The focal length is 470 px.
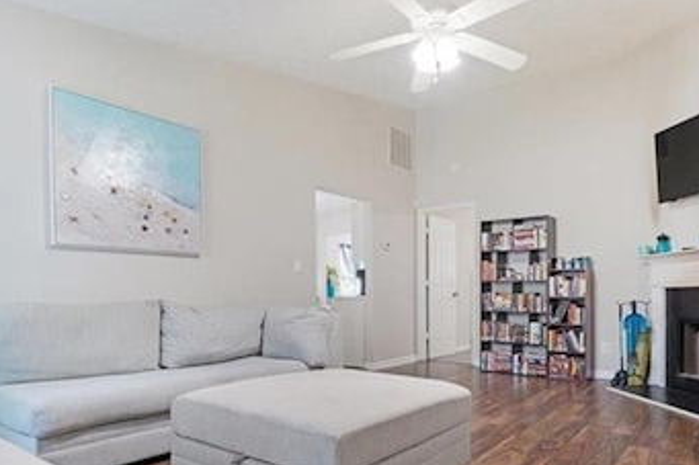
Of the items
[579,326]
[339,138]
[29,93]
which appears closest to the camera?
[29,93]

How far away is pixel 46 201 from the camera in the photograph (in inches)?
136

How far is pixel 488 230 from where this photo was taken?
5.30 metres

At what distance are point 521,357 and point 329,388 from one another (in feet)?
11.4

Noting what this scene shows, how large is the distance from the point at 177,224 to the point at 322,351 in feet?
5.04

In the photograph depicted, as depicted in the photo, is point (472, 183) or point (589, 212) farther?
point (472, 183)

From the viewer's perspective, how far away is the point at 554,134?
196 inches

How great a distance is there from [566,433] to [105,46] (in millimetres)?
4122

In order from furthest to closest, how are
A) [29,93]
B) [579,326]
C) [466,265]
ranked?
[466,265] → [579,326] → [29,93]

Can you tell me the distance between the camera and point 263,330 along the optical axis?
3.80 m

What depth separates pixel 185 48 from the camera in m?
4.23

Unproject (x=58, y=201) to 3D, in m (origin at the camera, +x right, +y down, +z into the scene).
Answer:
(-1.89, -0.15, 3.48)

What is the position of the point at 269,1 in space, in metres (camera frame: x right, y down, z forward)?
(-0.50, -1.54, 3.64)

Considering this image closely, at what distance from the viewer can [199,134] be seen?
4178mm

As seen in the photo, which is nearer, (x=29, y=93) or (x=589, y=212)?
(x=29, y=93)

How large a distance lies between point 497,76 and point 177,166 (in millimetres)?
3272

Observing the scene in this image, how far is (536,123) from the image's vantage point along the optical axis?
16.8 feet

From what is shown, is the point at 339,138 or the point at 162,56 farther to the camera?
the point at 339,138

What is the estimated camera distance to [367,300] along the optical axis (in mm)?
5287

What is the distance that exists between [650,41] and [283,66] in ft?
10.8

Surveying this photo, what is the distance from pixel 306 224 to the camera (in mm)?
4835

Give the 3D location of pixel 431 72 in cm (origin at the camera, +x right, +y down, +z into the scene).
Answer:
(59, -104, 333)

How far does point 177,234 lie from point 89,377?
1.37 m
